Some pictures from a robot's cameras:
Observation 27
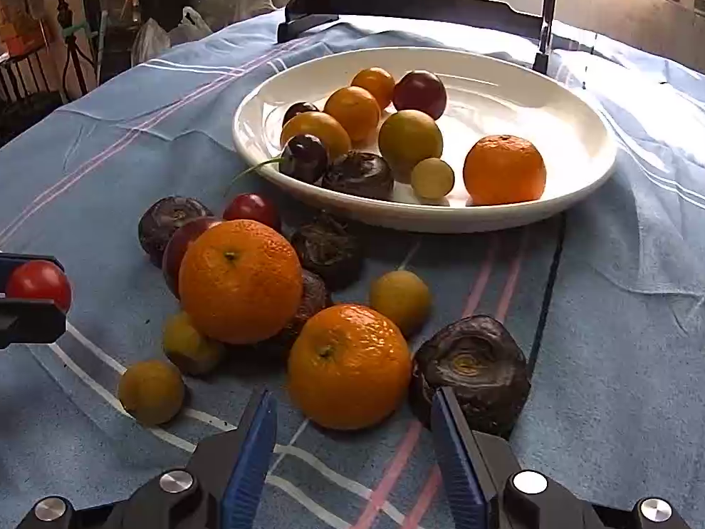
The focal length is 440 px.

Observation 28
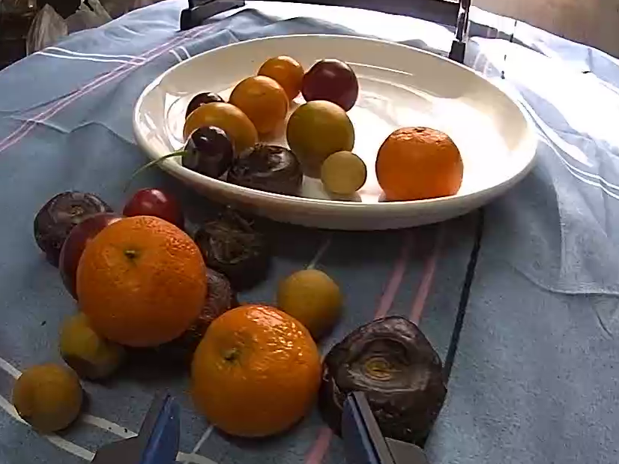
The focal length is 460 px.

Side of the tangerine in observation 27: left.
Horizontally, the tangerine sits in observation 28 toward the left.
